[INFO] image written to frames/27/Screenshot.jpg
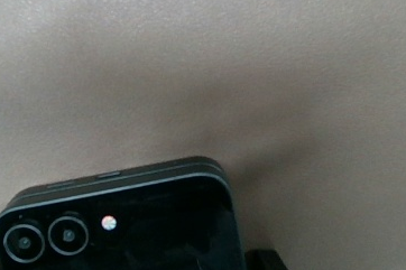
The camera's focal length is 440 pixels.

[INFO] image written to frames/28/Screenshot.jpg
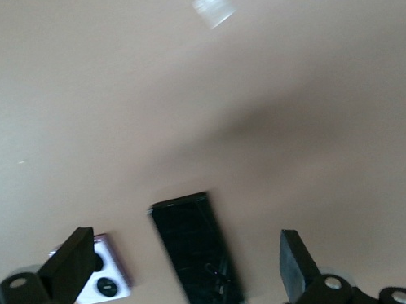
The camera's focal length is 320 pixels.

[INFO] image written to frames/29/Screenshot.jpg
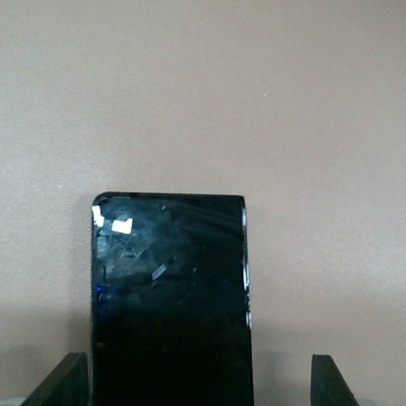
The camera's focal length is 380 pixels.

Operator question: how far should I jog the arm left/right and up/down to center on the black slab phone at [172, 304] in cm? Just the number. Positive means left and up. (+1.1, +2.9)
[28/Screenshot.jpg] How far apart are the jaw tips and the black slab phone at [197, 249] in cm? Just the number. 21.1
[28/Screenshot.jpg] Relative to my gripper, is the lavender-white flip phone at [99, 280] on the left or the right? left
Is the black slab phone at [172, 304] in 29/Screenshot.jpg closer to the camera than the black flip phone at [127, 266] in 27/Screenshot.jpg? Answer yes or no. No.
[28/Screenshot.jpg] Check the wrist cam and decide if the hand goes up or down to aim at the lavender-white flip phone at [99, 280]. down
